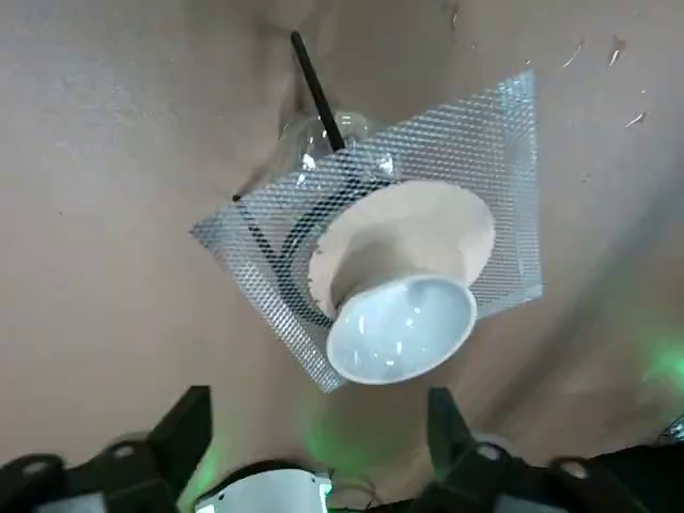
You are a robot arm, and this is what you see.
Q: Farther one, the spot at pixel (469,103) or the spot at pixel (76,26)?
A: spot at pixel (76,26)
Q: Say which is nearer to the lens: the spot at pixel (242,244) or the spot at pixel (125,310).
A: spot at pixel (242,244)
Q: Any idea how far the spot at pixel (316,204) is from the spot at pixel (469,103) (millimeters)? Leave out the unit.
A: 63
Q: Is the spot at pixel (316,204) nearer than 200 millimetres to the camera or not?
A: yes
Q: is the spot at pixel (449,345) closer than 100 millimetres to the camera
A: no
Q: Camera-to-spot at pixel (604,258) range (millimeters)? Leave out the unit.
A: 439
